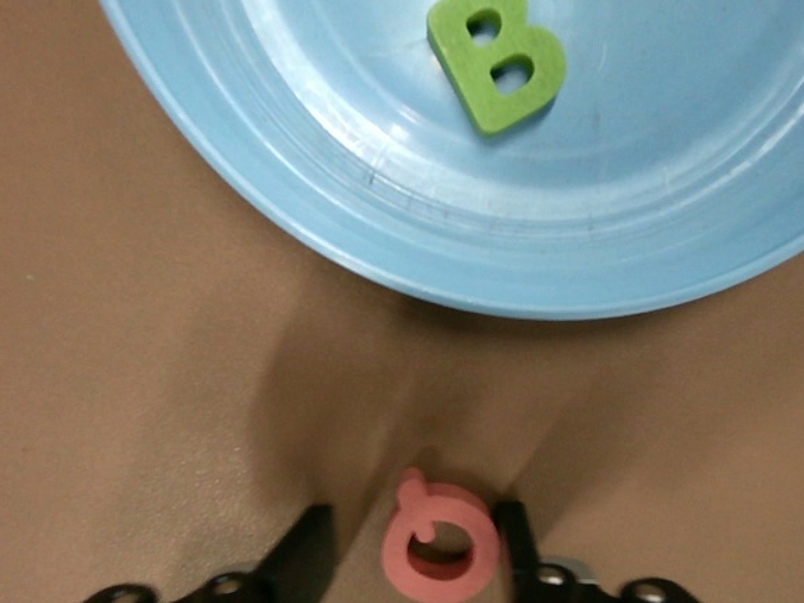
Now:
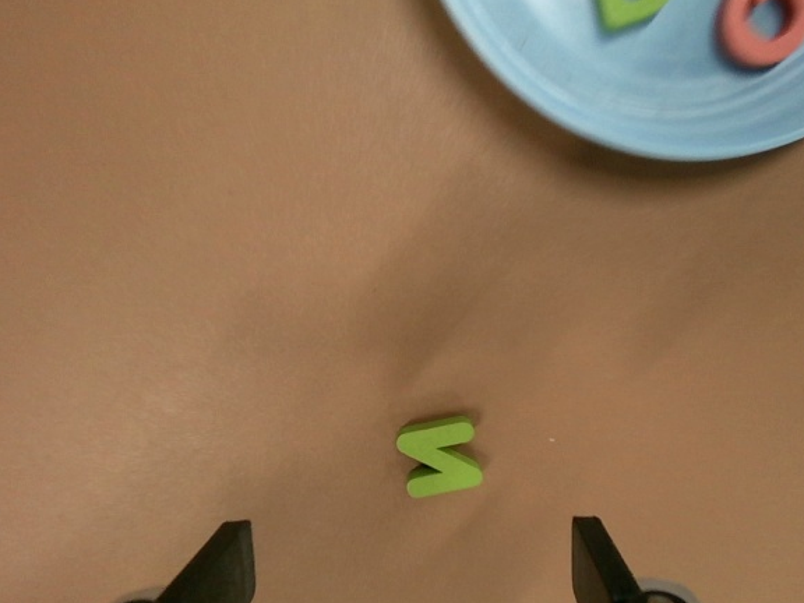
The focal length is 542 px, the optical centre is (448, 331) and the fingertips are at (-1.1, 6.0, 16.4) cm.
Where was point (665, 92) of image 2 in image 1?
[594, 201]
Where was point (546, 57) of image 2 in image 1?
[408, 192]
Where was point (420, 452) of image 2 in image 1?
out of view
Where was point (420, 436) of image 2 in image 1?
out of view
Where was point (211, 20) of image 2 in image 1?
out of view
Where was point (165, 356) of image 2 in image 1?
out of view
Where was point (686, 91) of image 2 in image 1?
[624, 193]
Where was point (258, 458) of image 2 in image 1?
out of view
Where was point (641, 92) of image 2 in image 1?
[558, 208]
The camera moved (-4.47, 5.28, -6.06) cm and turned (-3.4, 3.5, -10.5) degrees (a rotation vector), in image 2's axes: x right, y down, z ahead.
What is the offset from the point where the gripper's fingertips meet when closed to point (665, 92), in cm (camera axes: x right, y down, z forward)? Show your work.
In image 1: (594, 201)
Lens distortion: small
Corrected for the turn = (594, 201) rotated by (3.4, -3.5, 10.5) degrees = (585, 195)
Parallax in y = 195 - 92 = 103 px
Pixels from centre = 195 - 331 = -136 px
Depth = (focal length * move down - pixels from centre * move ahead) / parallax = (542 * 5.28 - (-136) * (-6.06)) / 103 = (2861.76 - 824.16) / 103 = 2037.6 / 103 = 19.8 cm
Right of the camera = (x - centre x) * depth / focal length = (665 - 448) * 19.8 / 542 = 7.9 cm
Down from the camera = (y - centre y) * depth / focal length = (92 - 331) * 19.8 / 542 = -8.7 cm
Offset = (right, down, depth) - fingertips = (7.9, -8.7, 19.8) - (-1.1, 6.0, 16.4) = (9.0, -14.7, 3.4) cm
Between the fingers? no
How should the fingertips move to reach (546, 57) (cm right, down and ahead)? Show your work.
In image 1: (408, 192)
Lens distortion: small
Corrected for the turn = (408, 192) rotated by (3.4, -3.5, 10.5) degrees = (403, 148)
Parallax in x = 403 - 546 = -143 px
Pixels from centre = 403 - 448 = -45 px
Depth = (focal length * move right - pixels from centre * move ahead) / parallax = (542 * (-4.47) - (-45) * (-6.06)) / (-143) = (-2422.74 - 272.7) / (-143) = -2695.44 / (-143) = 18.8 cm
Right of the camera = (x - centre x) * depth / focal length = (546 - 448) * 18.8 / 542 = 3.4 cm
Down from the camera = (y - centre y) * depth / focal length = (57 - 331) * 18.8 / 542 = -9.5 cm
Offset = (right, down, depth) - fingertips = (3.4, -9.5, 18.8) - (-1.1, 6.0, 16.4) = (4.5, -15.5, 2.4) cm
Between the fingers? no
